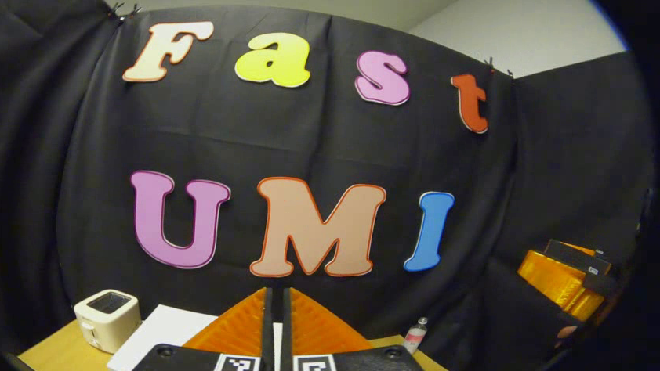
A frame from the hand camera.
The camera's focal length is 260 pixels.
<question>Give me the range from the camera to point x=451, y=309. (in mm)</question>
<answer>about 818 mm</answer>
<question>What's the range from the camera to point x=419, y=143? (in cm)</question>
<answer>about 74.7 cm</answer>
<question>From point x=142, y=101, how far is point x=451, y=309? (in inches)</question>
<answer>about 55.5 in</answer>
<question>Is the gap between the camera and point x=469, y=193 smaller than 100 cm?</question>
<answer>yep</answer>
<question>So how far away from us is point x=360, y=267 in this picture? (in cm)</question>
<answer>about 67.8 cm</answer>
